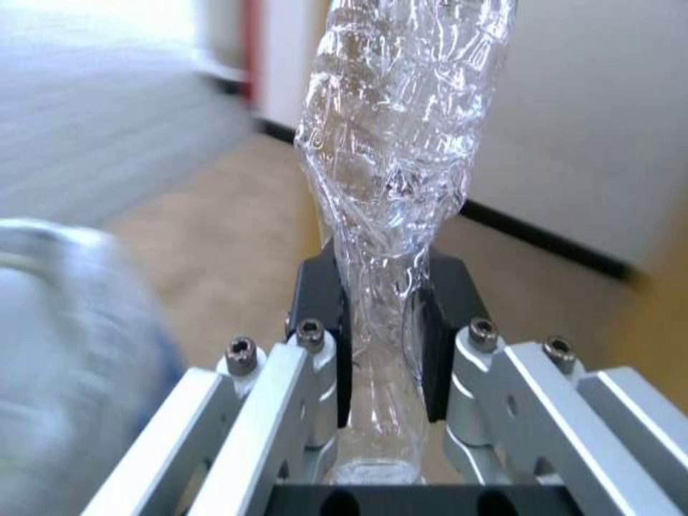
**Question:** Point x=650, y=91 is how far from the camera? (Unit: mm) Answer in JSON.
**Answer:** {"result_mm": 868}

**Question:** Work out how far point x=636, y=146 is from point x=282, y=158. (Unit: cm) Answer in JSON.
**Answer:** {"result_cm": 108.9}

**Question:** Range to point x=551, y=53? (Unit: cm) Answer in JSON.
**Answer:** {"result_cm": 92.7}

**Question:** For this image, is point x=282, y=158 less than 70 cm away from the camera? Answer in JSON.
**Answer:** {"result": false}

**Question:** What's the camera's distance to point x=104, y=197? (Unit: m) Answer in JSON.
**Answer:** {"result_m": 0.985}

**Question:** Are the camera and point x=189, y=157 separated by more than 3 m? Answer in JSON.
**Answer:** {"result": false}

